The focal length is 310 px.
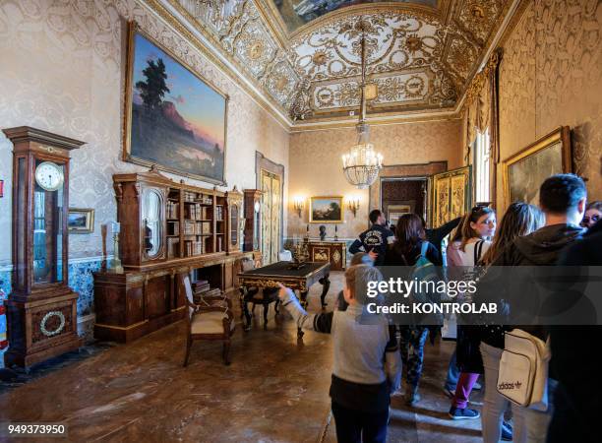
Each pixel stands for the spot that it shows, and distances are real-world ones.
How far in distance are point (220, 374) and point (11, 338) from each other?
2.39 metres

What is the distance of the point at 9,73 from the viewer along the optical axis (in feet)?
11.3

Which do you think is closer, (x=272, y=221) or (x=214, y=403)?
(x=214, y=403)

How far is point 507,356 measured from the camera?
1.53m

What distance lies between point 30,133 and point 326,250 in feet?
28.0

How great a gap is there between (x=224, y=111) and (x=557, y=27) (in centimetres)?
616

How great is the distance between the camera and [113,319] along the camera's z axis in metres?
4.32

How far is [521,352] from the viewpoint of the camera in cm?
144

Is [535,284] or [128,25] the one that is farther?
[128,25]

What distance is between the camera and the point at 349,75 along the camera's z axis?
10070 mm

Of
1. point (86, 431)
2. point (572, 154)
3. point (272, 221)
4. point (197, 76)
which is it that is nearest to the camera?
point (86, 431)

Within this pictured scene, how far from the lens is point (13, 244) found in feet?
11.3

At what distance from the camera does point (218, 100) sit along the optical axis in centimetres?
715

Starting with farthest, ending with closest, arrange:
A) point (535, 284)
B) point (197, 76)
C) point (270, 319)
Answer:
point (197, 76), point (270, 319), point (535, 284)

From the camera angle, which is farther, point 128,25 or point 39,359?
point 128,25

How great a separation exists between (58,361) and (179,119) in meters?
4.36

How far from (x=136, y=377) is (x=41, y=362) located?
1266mm

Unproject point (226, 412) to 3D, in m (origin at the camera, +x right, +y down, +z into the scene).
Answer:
(-0.64, 1.66, 2.66)

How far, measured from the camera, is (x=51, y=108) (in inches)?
152

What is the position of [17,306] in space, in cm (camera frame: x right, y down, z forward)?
(-313, 94, 338)

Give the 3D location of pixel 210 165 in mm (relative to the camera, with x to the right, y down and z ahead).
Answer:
(-2048, -1264, 6969)

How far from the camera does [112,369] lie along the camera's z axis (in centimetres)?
345

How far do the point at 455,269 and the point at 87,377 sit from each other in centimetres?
395
